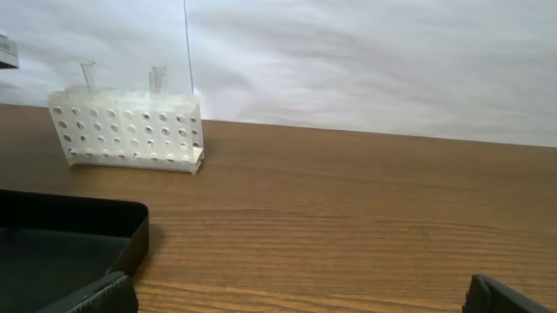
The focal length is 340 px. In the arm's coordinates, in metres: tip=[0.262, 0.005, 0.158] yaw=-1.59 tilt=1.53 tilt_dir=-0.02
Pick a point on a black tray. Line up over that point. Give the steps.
Black tray: pixel (49, 240)
Where the gripper would land: below the picture
Error right in the picture ≈ -0.246 m
Error up in the picture ≈ 0.191 m
Picture right, in the arm's axes = (cos(yaw), sin(yaw)) = (cos(-1.59), sin(-1.59)) = (-0.019, -1.000)
Picture up, in the arm's axes = (-sin(yaw), cos(yaw)) = (1.000, -0.019)
Move = error right · picture right + error up · picture up = -0.246 · (-0.019, -1.000) + 0.191 · (1.000, -0.019) = (0.196, 0.242) m
Target = tip + move = (0.262, 0.005) + (0.196, 0.242) = (0.458, 0.247) m
Length of the move = √(0.196² + 0.242²) = 0.311 m
Lined up before moving (within 0.02 m)? 0.311 ≥ 0.02, so no
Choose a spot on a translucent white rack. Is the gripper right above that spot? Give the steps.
Translucent white rack: pixel (124, 128)
Where the gripper would land: below the picture
Error right in the picture ≈ -0.230 m
Error up in the picture ≈ 0.346 m
Picture right, in the arm's axes = (cos(yaw), sin(yaw)) = (cos(-1.59), sin(-1.59)) = (-0.019, -1.000)
Picture up, in the arm's axes = (-sin(yaw), cos(yaw)) = (1.000, -0.019)
Move = error right · picture right + error up · picture up = -0.230 · (-0.019, -1.000) + 0.346 · (1.000, -0.019) = (0.350, 0.223) m
Target = tip + move = (0.262, 0.005) + (0.350, 0.223) = (0.612, 0.228) m
Length of the move = √(0.350² + 0.223²) = 0.415 m
Lined up (within 0.02 m)? 0.415 ≥ 0.02, so no
